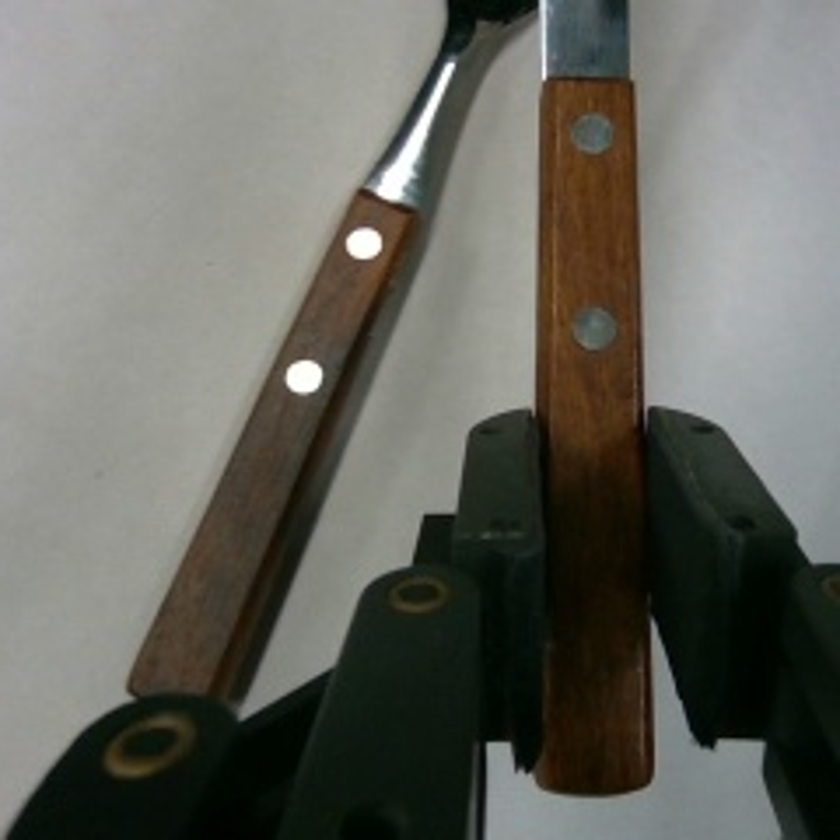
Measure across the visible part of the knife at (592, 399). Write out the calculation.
True span: about 1.2 cm
Opposite edges: (537, 399), (642, 399)
Span in the image = 642 - 537 = 105 px
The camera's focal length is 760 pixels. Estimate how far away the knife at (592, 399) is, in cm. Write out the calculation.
Depth = focal length * true span / span in the image = 760 * 1.2 / 105 = 8.7 cm
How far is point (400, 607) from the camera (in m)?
0.065
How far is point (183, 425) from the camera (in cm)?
14.3
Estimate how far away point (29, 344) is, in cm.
14.3
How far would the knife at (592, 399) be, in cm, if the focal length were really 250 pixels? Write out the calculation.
Depth = focal length * true span / span in the image = 250 * 1.2 / 105 = 2.9 cm
